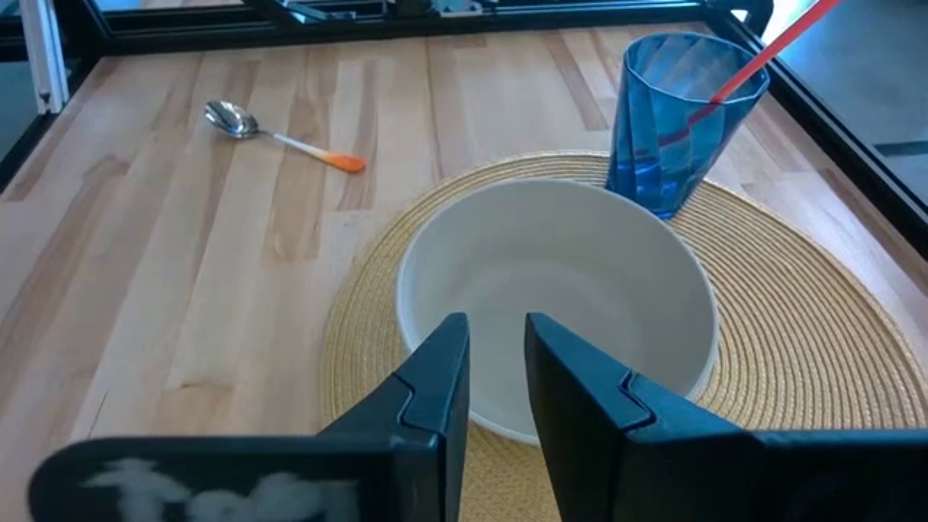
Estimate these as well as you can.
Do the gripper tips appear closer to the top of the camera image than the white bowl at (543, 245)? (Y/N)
N
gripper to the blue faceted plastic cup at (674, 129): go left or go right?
right
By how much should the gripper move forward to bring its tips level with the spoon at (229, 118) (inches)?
13.8in
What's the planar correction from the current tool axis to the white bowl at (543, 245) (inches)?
1.8in right, 2.0in down
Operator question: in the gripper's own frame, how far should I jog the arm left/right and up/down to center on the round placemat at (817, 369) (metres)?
0.210m right, 0.110m down
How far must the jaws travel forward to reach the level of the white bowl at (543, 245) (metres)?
0.213m
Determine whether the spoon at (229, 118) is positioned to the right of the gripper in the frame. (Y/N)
N
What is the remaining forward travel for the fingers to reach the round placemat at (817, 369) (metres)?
0.152m
